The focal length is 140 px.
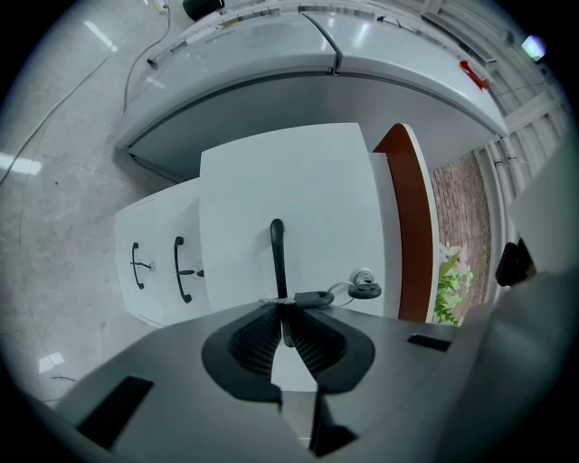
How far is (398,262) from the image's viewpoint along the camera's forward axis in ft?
0.572

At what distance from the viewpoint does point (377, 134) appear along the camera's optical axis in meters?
0.381

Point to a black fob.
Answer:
(364, 288)

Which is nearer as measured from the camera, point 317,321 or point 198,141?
point 317,321

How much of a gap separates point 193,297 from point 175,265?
0.202 feet

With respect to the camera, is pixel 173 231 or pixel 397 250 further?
pixel 173 231

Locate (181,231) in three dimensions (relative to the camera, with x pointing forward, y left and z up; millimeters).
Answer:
(207, 188, -4)

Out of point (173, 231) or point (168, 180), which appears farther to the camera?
point (168, 180)

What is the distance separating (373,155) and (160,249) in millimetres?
430

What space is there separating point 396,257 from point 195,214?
0.330 meters

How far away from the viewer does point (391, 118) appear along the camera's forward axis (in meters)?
0.295

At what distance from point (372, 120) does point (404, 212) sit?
36.2 cm

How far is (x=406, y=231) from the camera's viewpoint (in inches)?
6.53

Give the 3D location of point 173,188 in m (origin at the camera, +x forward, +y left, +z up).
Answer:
(0.220, 0.227, 0.082)

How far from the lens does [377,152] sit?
206 millimetres

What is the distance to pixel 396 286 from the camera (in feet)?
0.563

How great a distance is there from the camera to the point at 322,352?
6.5 cm

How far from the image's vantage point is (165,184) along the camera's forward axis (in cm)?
48.3
